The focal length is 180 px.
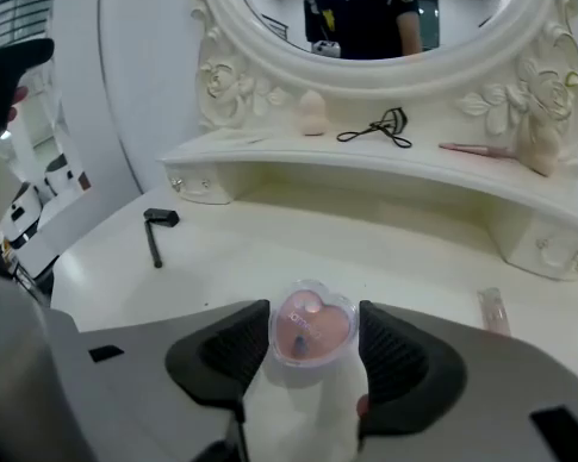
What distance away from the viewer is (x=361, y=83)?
170mm

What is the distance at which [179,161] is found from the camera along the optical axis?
0.824ft

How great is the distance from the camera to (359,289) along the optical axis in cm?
14.4

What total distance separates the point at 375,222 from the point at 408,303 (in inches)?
4.31

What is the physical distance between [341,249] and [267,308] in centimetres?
10.6

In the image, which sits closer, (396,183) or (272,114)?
(396,183)

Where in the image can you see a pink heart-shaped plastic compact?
[312, 326]

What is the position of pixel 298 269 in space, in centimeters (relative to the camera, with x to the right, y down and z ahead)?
(0.9, 3.7, 17.2)

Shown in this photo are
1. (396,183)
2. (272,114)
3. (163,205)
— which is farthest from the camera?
(163,205)

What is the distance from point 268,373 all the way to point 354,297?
0.086 metres

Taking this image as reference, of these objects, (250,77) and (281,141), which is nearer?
(281,141)

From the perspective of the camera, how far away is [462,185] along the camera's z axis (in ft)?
0.337

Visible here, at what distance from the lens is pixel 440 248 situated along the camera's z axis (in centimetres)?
15.7

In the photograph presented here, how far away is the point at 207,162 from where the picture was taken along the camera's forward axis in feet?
0.806

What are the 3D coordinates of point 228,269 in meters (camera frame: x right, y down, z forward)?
(-0.063, 0.040, 0.185)

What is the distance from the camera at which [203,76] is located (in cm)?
27.0

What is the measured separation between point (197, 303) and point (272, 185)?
23.2 cm

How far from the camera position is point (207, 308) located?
15.3cm
